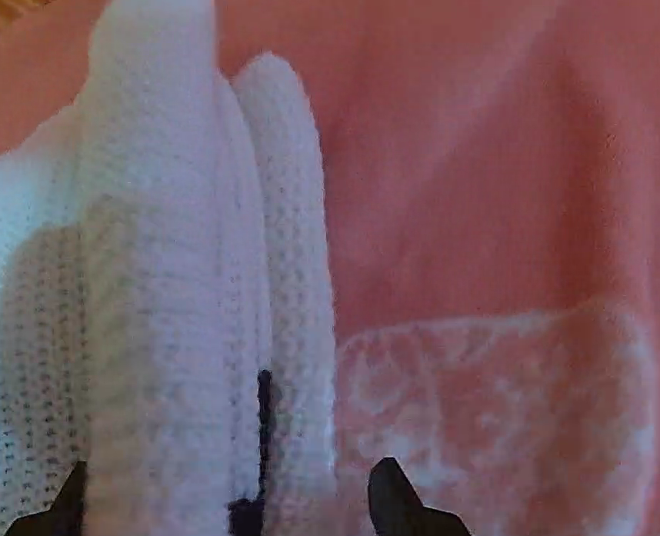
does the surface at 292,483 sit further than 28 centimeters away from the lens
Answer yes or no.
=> no
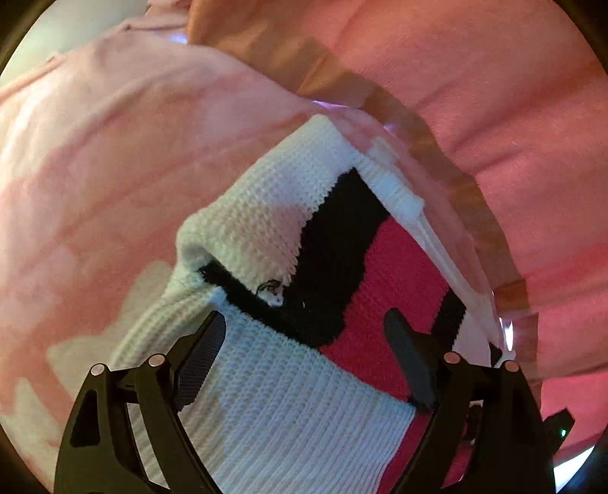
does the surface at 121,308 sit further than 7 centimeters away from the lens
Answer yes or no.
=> yes
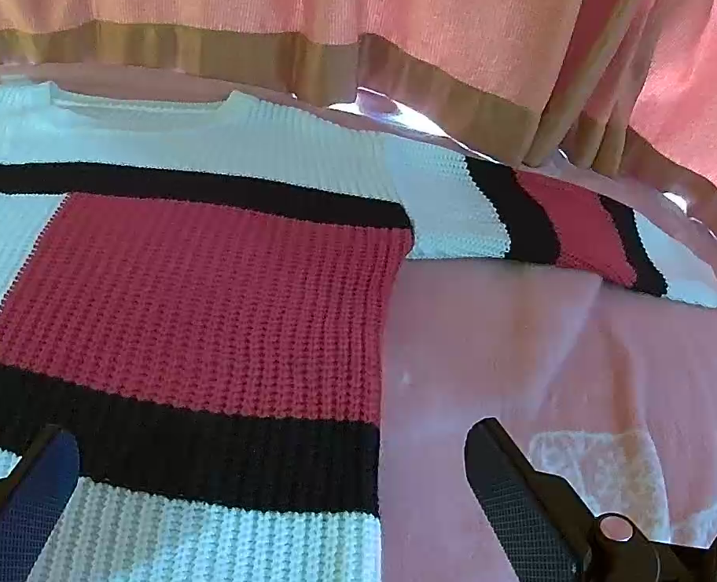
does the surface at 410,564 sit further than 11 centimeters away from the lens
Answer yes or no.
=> yes
